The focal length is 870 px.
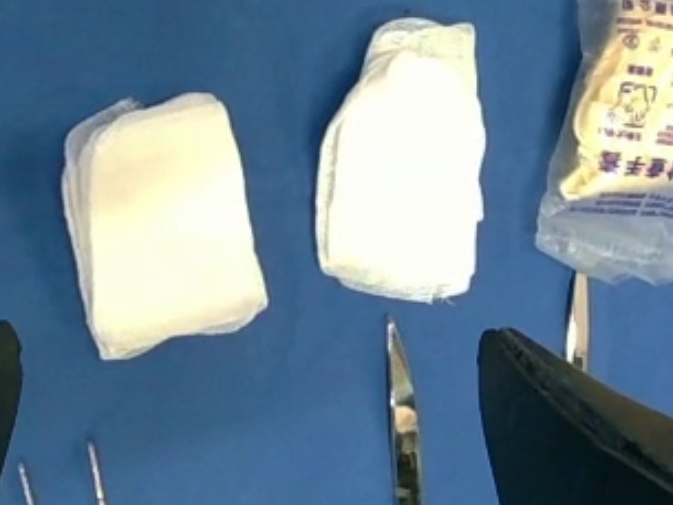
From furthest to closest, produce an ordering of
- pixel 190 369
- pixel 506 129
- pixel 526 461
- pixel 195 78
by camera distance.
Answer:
pixel 506 129 > pixel 190 369 > pixel 195 78 > pixel 526 461

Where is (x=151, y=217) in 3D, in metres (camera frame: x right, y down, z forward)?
(-0.050, -0.009, 0.230)

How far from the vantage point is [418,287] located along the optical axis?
0.267 meters

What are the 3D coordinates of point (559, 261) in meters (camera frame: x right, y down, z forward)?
(0.080, 0.003, 0.319)

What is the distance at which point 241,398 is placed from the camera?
27.4cm

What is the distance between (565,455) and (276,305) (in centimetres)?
17.1

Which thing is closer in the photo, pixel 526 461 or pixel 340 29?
pixel 526 461

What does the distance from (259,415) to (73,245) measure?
0.282 feet

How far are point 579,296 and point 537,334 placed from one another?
0.021m

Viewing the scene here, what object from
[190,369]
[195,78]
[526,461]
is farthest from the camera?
[190,369]

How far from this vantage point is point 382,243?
0.866ft

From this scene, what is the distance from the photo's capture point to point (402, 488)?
0.308 metres

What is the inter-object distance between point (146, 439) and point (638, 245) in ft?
0.599

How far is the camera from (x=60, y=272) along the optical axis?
23.8cm

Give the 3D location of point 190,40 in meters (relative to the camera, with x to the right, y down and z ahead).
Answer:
(-0.041, -0.059, 0.239)

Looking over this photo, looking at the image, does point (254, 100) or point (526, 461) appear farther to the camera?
point (254, 100)

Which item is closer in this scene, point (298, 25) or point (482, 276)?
point (298, 25)

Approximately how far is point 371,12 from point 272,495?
15.8 cm

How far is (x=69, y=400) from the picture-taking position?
0.811ft

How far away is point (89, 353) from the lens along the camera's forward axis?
24.7 cm

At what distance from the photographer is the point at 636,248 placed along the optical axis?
1.030 feet

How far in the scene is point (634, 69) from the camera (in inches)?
11.10

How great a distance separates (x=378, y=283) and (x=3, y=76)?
124 millimetres
